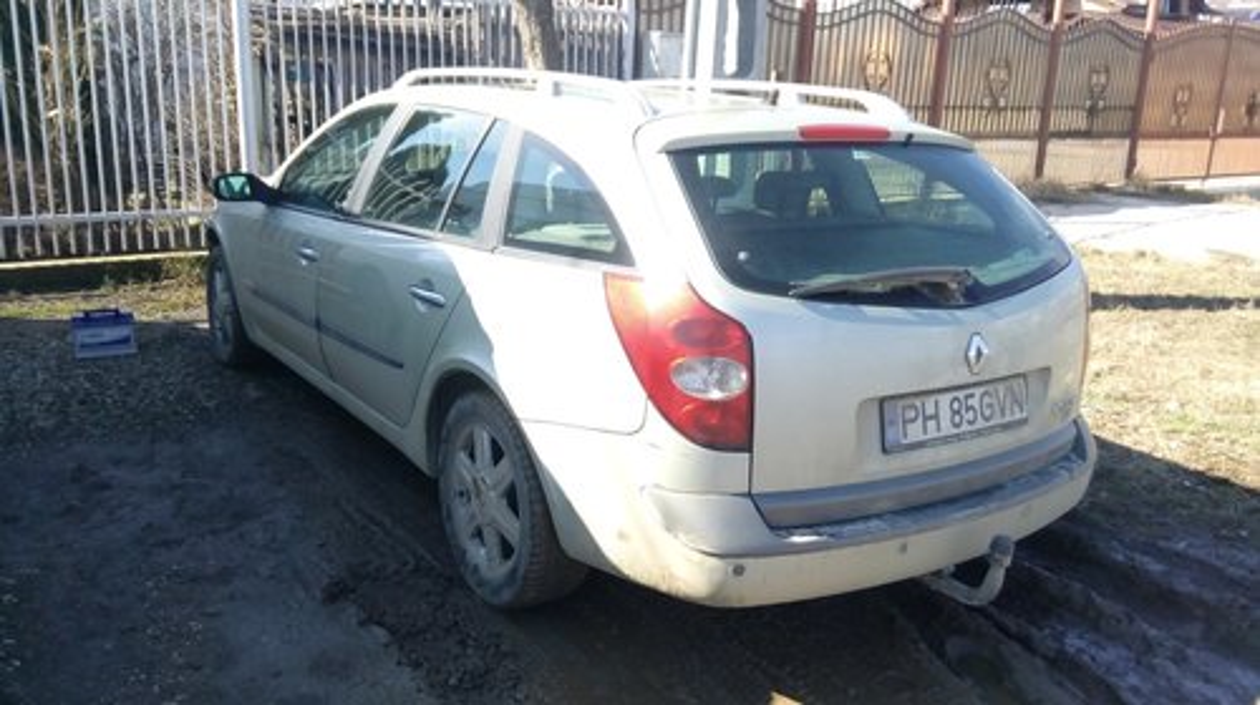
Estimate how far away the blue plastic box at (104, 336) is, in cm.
614.1
